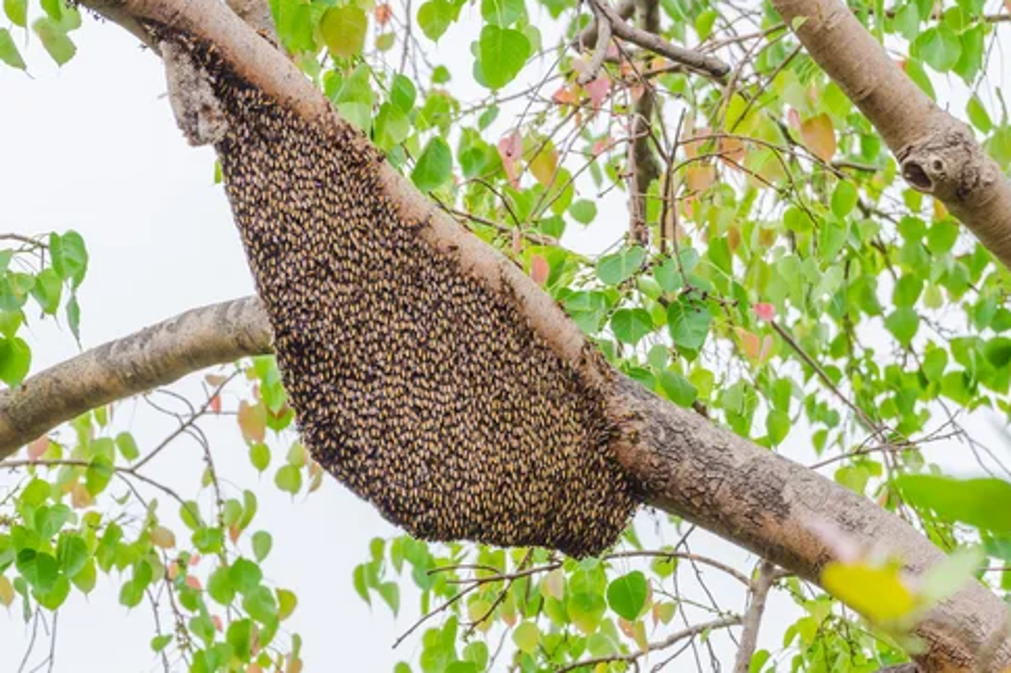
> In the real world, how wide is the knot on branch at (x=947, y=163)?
approximately 9 centimeters
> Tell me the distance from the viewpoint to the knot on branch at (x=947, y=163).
approximately 241 centimeters
